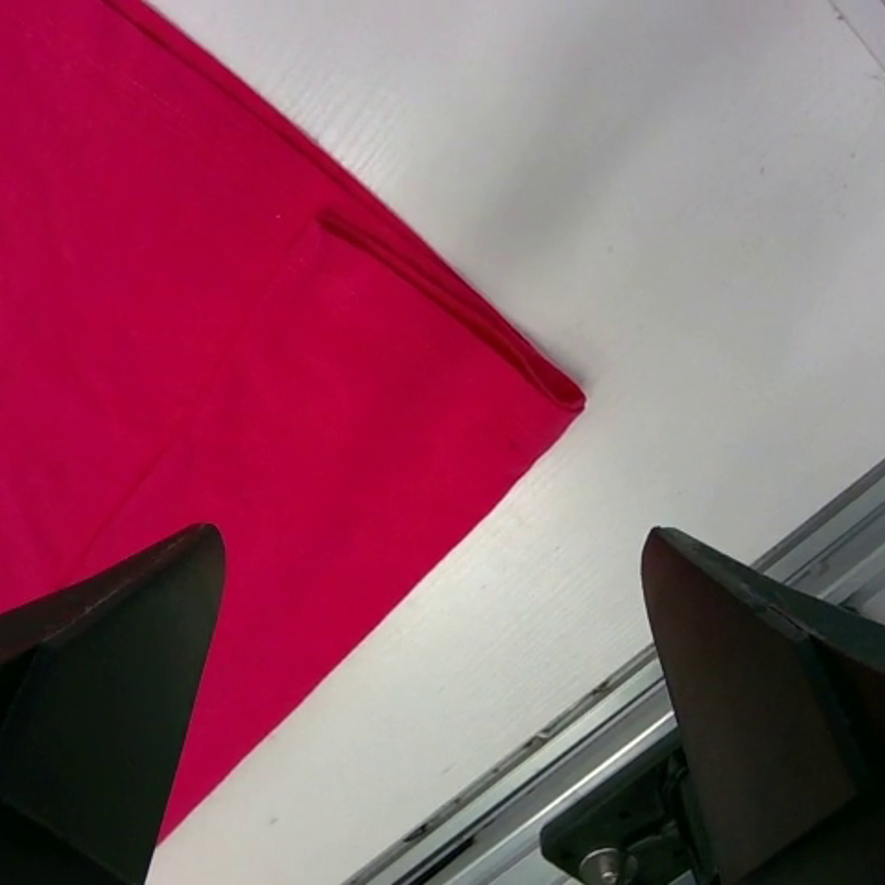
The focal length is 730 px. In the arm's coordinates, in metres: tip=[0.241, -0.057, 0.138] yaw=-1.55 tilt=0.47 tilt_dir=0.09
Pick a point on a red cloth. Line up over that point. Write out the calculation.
Red cloth: pixel (139, 321)
Going straight down, the gripper lands at: (436, 351)
Gap right in the picture ≈ -0.113 m
Gap up in the picture ≈ 0.009 m
Picture right, in the arm's axes = (cos(yaw), sin(yaw)) = (cos(-1.55), sin(-1.55)) = (0.021, -1.000)
Picture up, in the arm's axes = (-sin(yaw), cos(yaw)) = (1.000, 0.021)
Move = gap right · picture right + gap up · picture up = -0.113 · (0.021, -1.000) + 0.009 · (1.000, 0.021) = (0.007, 0.113) m
New position = tip + move = (0.241, -0.057) + (0.007, 0.113) = (0.248, 0.056) m
Length of the move = √(0.007² + 0.113²) = 0.113 m
Already lined up (within 0.02 m)? 0.113 ≥ 0.02, so no
